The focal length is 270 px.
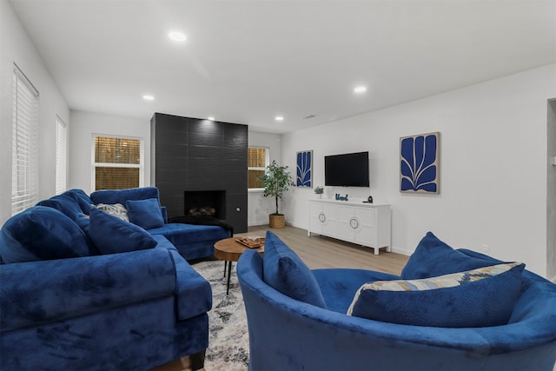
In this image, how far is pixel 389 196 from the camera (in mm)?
4473

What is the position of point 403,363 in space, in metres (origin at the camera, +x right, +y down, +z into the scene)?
(0.32, 0.46, 0.69)

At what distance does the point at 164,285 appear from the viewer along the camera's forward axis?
1.49 meters

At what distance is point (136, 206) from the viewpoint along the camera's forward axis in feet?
12.0

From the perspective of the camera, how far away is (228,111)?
484cm

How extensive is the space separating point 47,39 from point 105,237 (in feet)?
6.98

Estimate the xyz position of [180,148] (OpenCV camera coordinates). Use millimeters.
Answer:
(-1871, -715, 5152)

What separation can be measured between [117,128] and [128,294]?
4.81m

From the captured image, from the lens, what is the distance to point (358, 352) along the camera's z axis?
2.41 ft

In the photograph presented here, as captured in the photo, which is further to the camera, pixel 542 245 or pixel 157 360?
pixel 542 245

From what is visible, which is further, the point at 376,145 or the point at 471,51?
the point at 376,145

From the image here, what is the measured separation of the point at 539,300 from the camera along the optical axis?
848mm

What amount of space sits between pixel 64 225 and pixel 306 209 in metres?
5.20

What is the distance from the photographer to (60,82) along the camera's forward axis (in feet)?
11.5

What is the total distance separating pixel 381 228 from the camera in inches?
169

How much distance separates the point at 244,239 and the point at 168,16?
210 centimetres

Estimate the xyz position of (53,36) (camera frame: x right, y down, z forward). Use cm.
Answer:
(-199, -133, 239)

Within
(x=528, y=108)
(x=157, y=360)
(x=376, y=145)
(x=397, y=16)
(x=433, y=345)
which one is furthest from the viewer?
(x=376, y=145)

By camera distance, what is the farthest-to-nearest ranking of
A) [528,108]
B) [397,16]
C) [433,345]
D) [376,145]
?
[376,145] > [528,108] > [397,16] > [433,345]

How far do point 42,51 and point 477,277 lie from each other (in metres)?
3.85

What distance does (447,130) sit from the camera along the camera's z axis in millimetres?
3703

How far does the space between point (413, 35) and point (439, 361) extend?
249 centimetres
